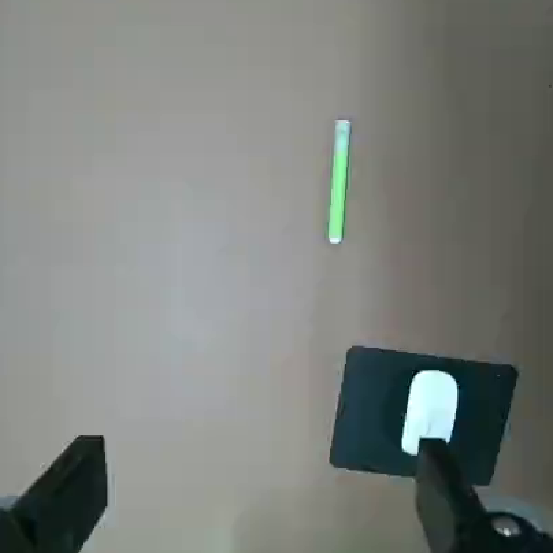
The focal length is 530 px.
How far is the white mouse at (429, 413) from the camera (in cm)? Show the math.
True size ≈ 5.8 cm
Edges: (407, 410), (454, 417)
Size in the image = √((454 − 407)² + (417 − 410)²) = 48 px
Depth = focal length × true size / size in the image = 530 × 5.8 / 48 = 64.0 cm
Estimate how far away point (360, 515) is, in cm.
67.7
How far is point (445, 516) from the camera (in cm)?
11.0
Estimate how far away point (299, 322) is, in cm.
62.5
